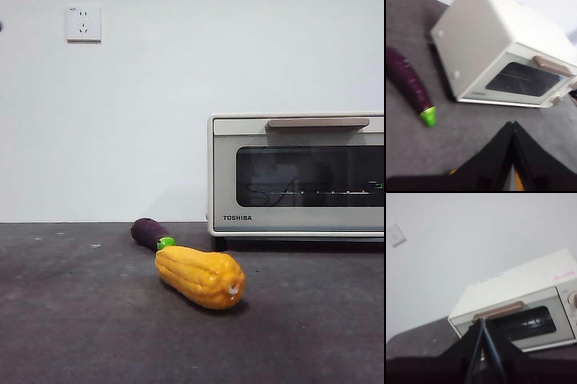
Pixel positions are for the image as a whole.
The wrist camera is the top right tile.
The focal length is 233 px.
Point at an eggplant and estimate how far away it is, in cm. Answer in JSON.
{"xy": [405, 84], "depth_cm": 39.9}
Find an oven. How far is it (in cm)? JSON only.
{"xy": [498, 55], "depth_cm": 40.4}
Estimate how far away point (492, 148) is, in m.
0.097
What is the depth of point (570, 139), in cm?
75.0
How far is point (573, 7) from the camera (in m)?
1.119
